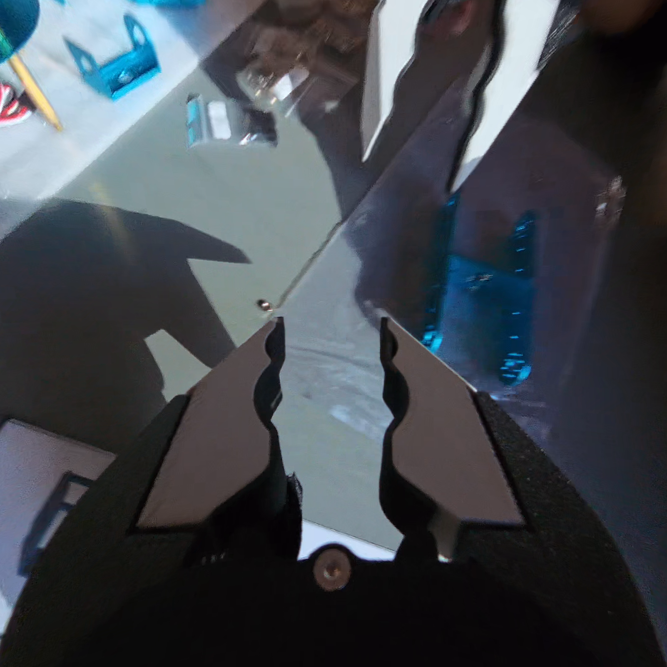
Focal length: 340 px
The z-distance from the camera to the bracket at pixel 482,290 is 9 in.
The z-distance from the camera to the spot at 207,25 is 11 in.
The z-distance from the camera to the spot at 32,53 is 9 in.
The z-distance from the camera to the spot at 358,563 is 2 in.
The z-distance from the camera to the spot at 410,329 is 8 in.
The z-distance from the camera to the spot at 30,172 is 8 in.
